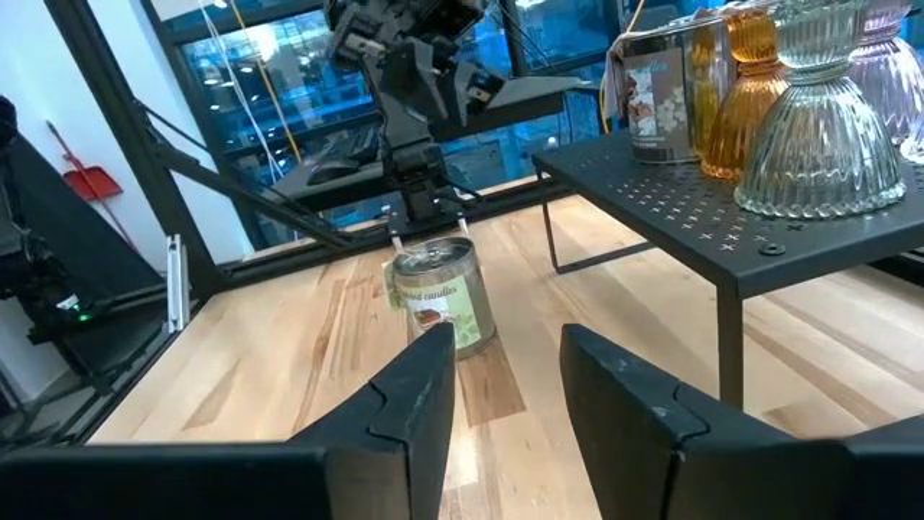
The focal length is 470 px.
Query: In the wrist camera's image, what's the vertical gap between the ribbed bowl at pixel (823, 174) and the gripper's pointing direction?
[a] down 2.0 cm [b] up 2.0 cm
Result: [b] up 2.0 cm
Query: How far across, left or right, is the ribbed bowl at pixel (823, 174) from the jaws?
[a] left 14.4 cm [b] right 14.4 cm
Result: [b] right 14.4 cm
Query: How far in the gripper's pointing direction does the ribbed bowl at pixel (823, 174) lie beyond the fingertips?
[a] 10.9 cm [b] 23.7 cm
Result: [a] 10.9 cm
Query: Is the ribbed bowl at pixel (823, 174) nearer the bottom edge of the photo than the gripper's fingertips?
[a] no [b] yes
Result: [a] no
